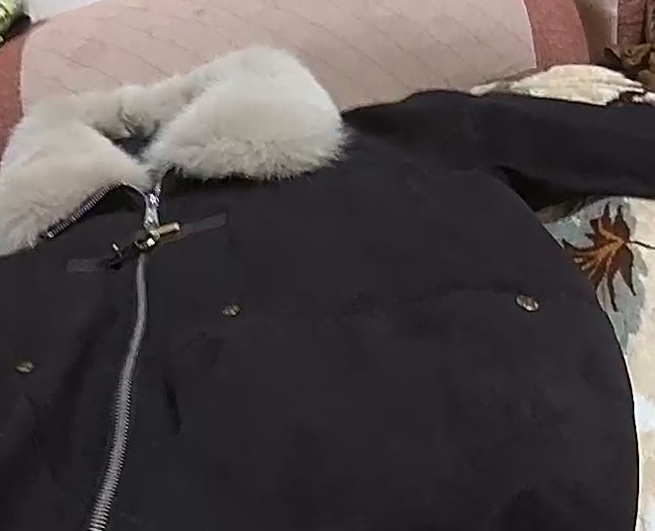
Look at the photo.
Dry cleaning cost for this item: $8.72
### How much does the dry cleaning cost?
$8.72

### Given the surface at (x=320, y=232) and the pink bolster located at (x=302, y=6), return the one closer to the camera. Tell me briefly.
Looks like the surface at (x=320, y=232).

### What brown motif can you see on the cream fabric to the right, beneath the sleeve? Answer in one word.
Leaf

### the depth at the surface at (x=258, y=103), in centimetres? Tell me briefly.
I'd estimate 51.0 cm.

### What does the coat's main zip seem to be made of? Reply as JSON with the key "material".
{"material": "metal"}

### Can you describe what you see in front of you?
A black zip-up coat with a pale, fluffy collar is laid out flat with one sleeve stretched to the right. Behind it is a pink padded cushion, and a cream fabric with a brown leaf design shows at the right.

